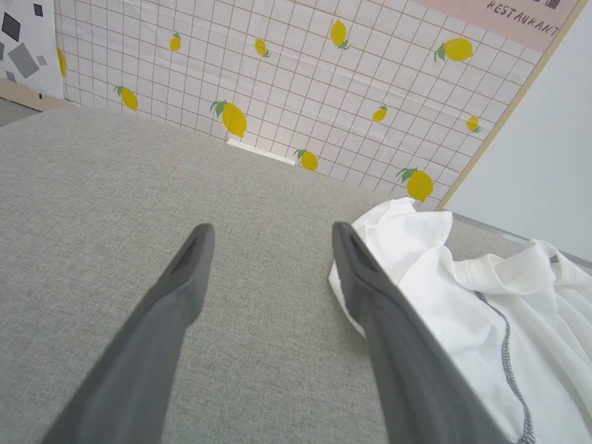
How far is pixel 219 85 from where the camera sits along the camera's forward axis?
824mm

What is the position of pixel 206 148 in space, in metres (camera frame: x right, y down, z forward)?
(-0.118, -0.098, 0.385)

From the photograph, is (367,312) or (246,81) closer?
(367,312)

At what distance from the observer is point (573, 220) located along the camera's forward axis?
3.787 feet

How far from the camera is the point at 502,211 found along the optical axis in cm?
116.0

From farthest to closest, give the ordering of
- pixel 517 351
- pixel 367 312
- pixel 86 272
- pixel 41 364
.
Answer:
pixel 517 351 → pixel 86 272 → pixel 41 364 → pixel 367 312

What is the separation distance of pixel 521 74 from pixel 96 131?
91.8cm

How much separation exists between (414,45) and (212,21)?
1.658 ft

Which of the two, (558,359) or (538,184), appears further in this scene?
(538,184)

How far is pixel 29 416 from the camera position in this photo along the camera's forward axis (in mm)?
128

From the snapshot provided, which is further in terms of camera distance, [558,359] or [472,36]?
[472,36]

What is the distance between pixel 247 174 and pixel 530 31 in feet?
2.55

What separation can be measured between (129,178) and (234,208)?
0.11 m

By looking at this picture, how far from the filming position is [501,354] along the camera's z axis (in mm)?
255

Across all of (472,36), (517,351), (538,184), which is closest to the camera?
(517,351)

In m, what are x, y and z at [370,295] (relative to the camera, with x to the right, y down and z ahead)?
(0.020, 0.020, 0.087)

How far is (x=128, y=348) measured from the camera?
0.201 feet

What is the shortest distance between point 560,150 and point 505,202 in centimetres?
22.5

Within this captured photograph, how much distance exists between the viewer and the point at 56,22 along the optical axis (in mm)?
749

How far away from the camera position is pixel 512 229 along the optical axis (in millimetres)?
1196

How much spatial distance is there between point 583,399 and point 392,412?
0.29 metres

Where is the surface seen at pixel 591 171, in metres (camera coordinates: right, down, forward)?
(0.962, -0.166, 1.044)

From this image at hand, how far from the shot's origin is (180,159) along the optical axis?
0.34 metres
